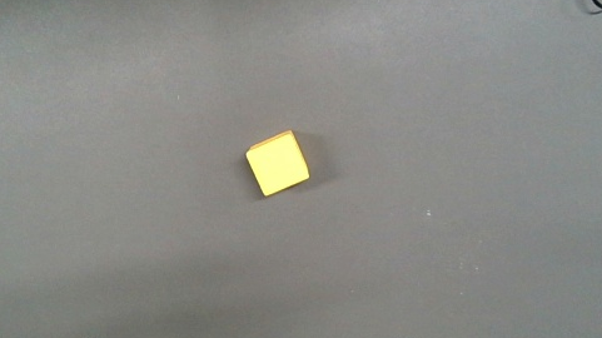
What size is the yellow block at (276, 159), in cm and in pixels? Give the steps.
True size: about 5.4 cm
Opposite edges: (267, 139), (288, 187)
Size in the image = sqrt((288 - 267)^2 + (187 - 139)^2) = 52 px
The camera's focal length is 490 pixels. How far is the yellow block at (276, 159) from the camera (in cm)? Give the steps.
Distance from the camera = focal length * true size / size in the image = 490 * 5.4 / 52 = 50.9 cm
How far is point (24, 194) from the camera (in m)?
0.567
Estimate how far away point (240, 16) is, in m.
0.521
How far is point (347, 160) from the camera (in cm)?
54.4
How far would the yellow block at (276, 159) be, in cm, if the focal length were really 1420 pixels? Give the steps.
Distance from the camera = focal length * true size / size in the image = 1420 * 5.4 / 52 = 147.5 cm
